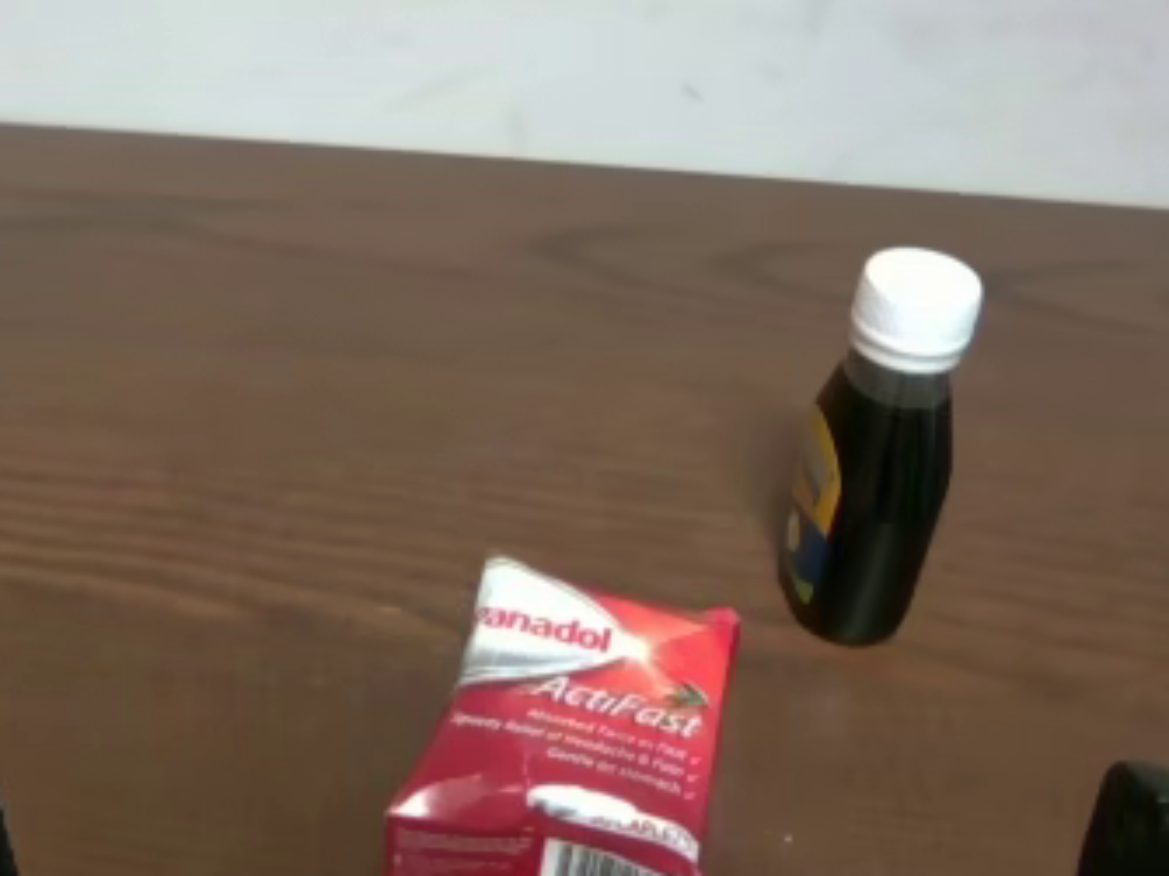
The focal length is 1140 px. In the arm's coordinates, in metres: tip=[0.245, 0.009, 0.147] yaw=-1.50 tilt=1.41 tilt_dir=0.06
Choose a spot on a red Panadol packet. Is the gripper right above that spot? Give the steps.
Red Panadol packet: at (560, 759)
Where the gripper would land: below the picture
Offset right in the picture ≈ 0.016 m
Offset up in the picture ≈ 0.103 m
Picture right, in the arm's axes = (cos(yaw), sin(yaw)) = (cos(-1.50), sin(-1.50)) = (0.071, -0.997)
Picture up, in the arm's axes = (-sin(yaw), cos(yaw)) = (0.997, 0.071)
Move = offset right * picture right + offset up * picture up = 0.016 * (0.071, -0.997) + 0.103 * (0.997, 0.071) = (0.104, -0.009) m
Target = tip + move = (0.245, 0.009) + (0.104, -0.009) = (0.349, 0.000) m
Length of the move = sqrt(0.104^2 + (-0.009)^2) = 0.104 m
Lined up (within 0.02 m)? 0.104 >= 0.02, so no
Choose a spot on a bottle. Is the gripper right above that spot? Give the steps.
Bottle: at (881, 462)
Where the gripper would land: below the picture
Offset right in the picture ≈ 0.098 m
Offset up in the picture ≈ 0.174 m
Picture right, in the arm's axes = (cos(yaw), sin(yaw)) = (cos(-1.50), sin(-1.50)) = (0.071, -0.997)
Picture up, in the arm's axes = (-sin(yaw), cos(yaw)) = (0.997, 0.071)
Move = offset right * picture right + offset up * picture up = 0.098 * (0.071, -0.997) + 0.174 * (0.997, 0.071) = (0.180, -0.085) m
Target = tip + move = (0.245, 0.009) + (0.180, -0.085) = (0.425, -0.076) m
Length of the move = sqrt(0.180^2 + (-0.085)^2) = 0.199 m
Lined up (within 0.02 m)? 0.199 >= 0.02, so no
